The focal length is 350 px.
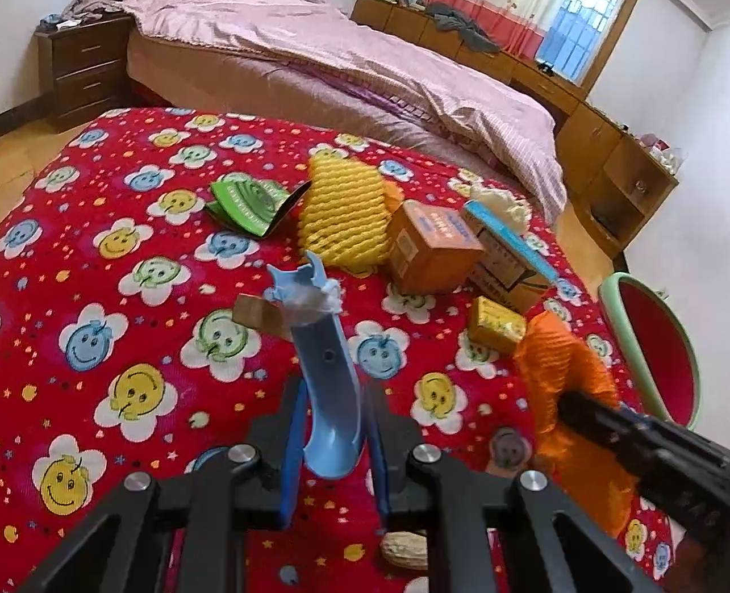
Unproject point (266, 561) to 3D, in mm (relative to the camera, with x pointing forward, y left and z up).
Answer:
(108, 38, -108)

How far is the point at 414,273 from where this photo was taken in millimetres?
218

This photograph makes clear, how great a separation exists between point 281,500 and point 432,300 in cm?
18.9

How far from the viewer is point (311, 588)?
0.106 m

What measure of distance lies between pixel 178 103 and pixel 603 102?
133.59 inches

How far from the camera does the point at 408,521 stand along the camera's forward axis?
6.8cm

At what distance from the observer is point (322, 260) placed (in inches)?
8.43

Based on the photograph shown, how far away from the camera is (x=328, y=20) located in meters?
1.645

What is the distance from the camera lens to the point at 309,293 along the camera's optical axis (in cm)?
11.6

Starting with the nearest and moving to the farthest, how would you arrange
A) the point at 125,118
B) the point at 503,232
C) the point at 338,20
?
the point at 503,232, the point at 125,118, the point at 338,20

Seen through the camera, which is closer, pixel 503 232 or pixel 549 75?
pixel 503 232

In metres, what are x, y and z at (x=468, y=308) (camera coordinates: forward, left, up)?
(0.248, -0.076, -0.008)

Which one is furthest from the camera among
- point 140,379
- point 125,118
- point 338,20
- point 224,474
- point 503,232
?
point 338,20

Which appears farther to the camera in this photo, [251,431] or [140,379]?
[140,379]

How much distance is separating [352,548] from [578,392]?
12.8 centimetres

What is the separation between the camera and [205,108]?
104.5 cm

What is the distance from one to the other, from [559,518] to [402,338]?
0.156 meters

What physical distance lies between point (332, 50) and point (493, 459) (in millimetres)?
1164

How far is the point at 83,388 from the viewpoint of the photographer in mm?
123

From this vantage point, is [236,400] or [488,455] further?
[488,455]

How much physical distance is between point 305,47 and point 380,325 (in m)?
1.073

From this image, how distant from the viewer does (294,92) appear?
0.870 meters

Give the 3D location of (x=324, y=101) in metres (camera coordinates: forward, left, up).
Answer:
(0.852, 0.105, 0.536)
